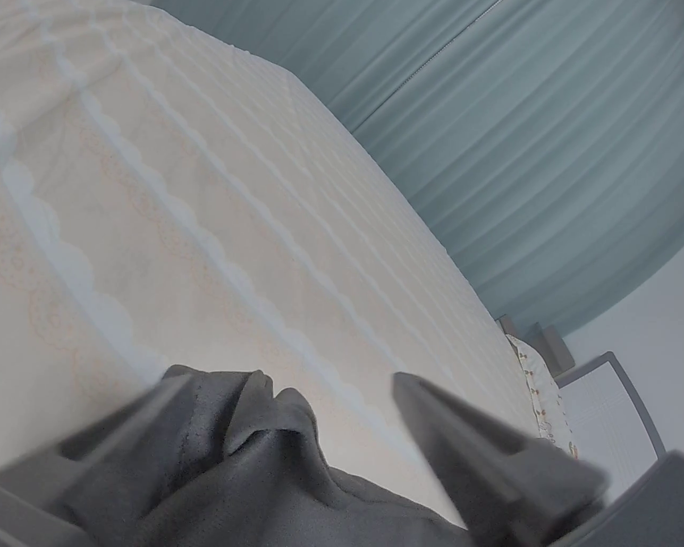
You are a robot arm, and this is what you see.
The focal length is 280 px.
| pixel <254, 273> depth (from camera) | 171 millimeters. |
| Euclidean distance pixel <57, 321> to pixel <328, 289> | 190 millimeters. |
| pixel <196, 132> vs pixel <467, 95> farther | Pixel <467, 95>. |
